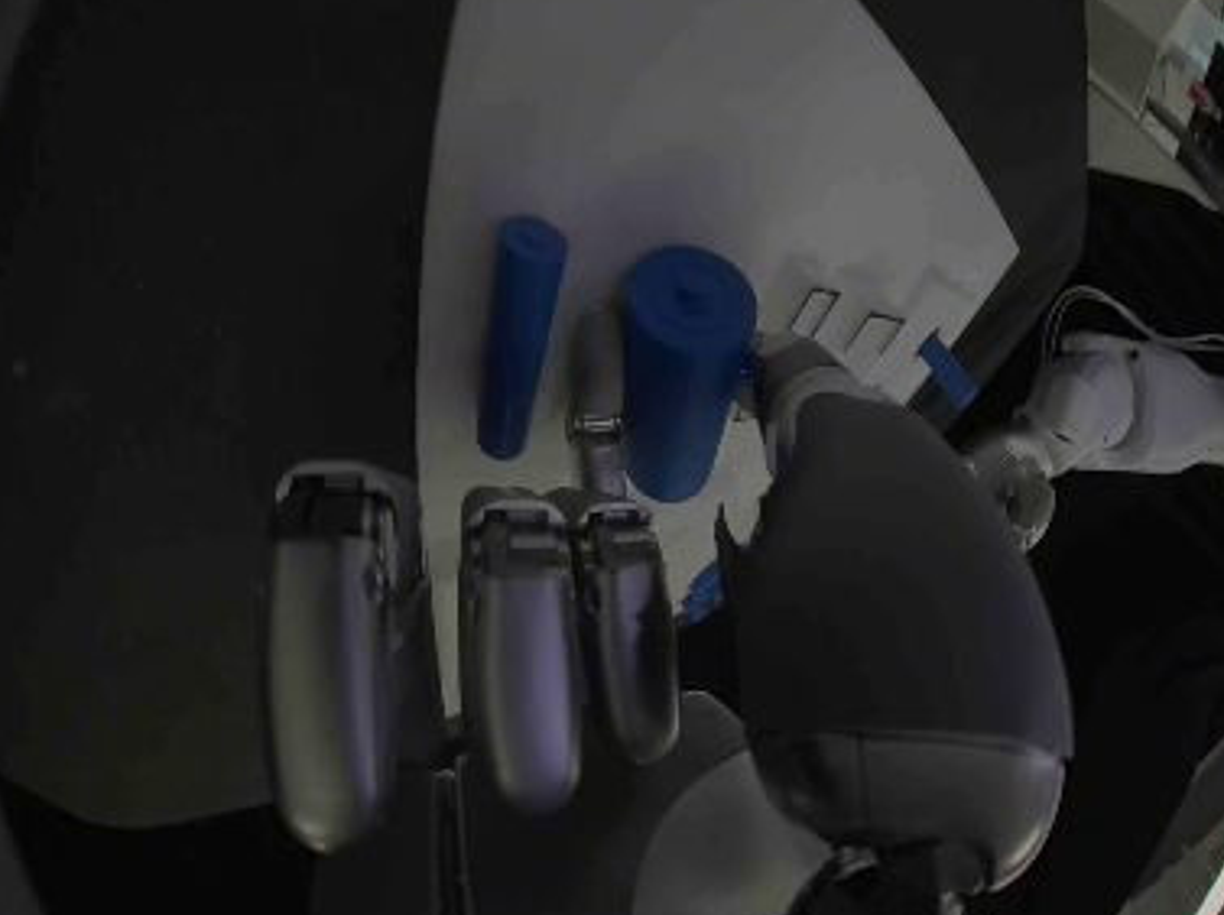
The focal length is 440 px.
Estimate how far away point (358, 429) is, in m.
0.09
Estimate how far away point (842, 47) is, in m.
0.09
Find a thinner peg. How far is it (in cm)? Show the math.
Pixel: (521, 339)
Edge pixels: (496, 459), (536, 219)
Size in the image = √((536 - 496)² + (459 - 219)²) = 243 px
Physical size ≈ 4.9 cm
Distance = focal length × physical size / size in the image = 440 × 4.9 / 243 = 8.9 cm
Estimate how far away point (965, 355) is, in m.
0.39
